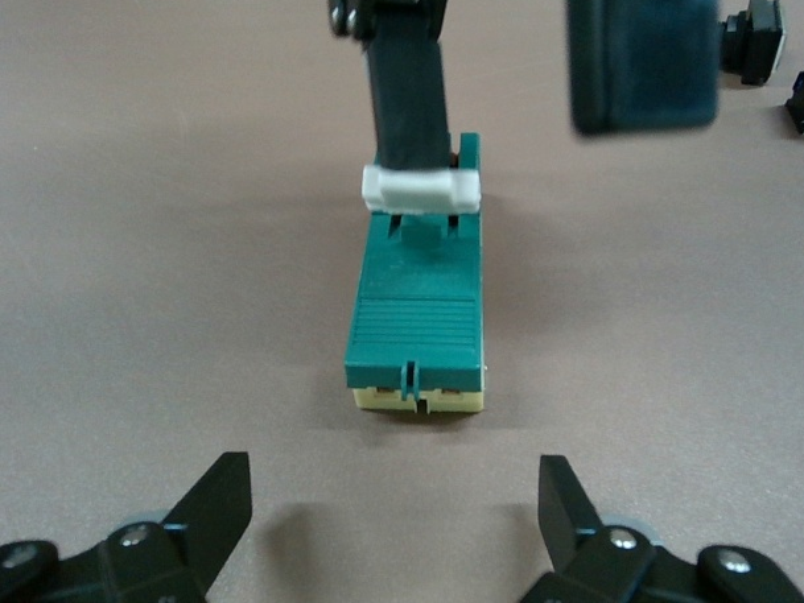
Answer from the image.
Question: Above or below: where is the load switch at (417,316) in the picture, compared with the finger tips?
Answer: above

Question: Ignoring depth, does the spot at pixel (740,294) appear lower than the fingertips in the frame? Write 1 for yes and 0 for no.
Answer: 0

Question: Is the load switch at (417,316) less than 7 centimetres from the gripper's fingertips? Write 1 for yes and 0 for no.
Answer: 1

